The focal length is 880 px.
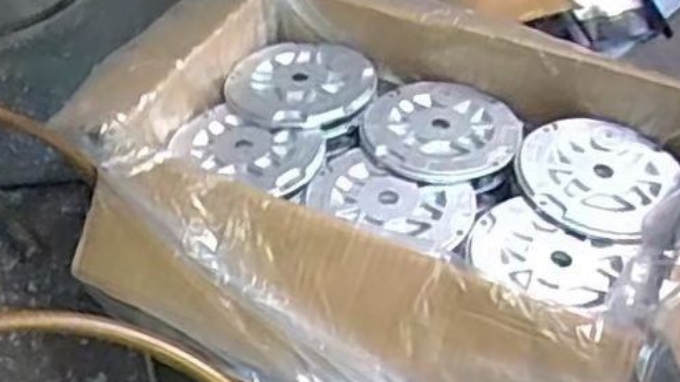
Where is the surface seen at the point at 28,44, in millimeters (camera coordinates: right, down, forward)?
(-419, -197, 1191)

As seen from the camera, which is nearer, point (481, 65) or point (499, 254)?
point (499, 254)

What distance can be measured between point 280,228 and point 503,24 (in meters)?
0.282

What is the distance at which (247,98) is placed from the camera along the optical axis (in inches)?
31.50

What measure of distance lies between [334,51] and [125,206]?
26.2 cm

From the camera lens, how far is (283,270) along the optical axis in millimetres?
638

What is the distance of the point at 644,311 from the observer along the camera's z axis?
22.13 inches

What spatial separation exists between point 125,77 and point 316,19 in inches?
7.61

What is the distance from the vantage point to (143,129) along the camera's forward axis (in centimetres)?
73.0

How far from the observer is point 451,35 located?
31.08 inches

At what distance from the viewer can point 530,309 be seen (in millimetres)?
572

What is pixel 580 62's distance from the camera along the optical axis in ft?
2.423

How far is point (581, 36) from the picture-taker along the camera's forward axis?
1.065 m

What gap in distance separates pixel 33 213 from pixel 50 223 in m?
0.032

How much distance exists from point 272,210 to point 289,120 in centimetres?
14.7

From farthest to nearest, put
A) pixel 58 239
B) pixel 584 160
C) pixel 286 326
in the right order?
pixel 58 239
pixel 584 160
pixel 286 326

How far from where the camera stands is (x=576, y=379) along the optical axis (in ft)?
1.831

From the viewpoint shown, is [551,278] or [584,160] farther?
[584,160]

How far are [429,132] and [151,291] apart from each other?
268 millimetres

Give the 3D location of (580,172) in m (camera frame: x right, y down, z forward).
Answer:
(0.193, -0.015, 0.708)

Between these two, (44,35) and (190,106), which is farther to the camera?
(44,35)

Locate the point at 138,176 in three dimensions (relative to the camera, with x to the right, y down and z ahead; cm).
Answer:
(-15.4, -1.1, 67.7)

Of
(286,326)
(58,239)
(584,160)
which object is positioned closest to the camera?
(286,326)
